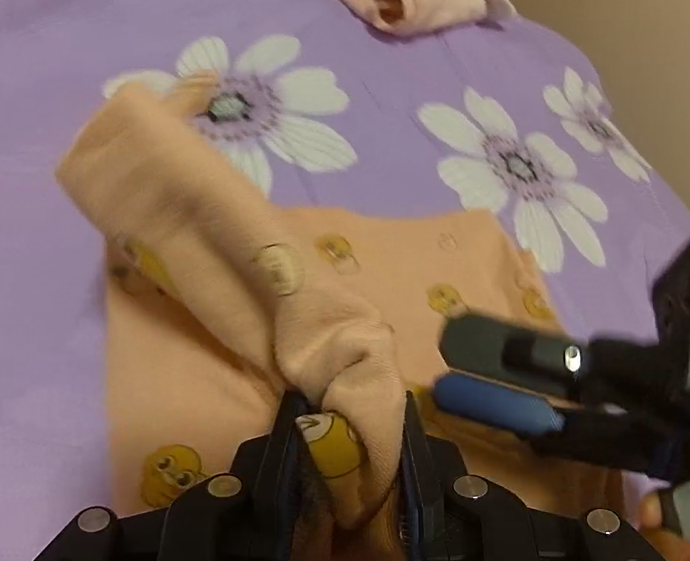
| the point at (440,13) vs the purple bed sheet @ (1,103) closest | purple bed sheet @ (1,103) |
| the point at (38,220) to the point at (404,200) straight line (centimeters) | 25.5 |
| measured distance the point at (364,504) to the purple bed sheet @ (1,103) (centimeters) | 41.3 |
| real distance the point at (78,68) to the point at (440,13) (centimeters) | 41.6 |
| the point at (686,360) camera distance (centimeters) | 8.0 |
| the point at (583,219) distance from viewpoint (centimeters) | 39.2 |
| the point at (38,220)-the point at (78,68) closer to camera | point at (38,220) |
| nearest to cam (the point at (364,504)|the point at (404,200)) | point at (364,504) |
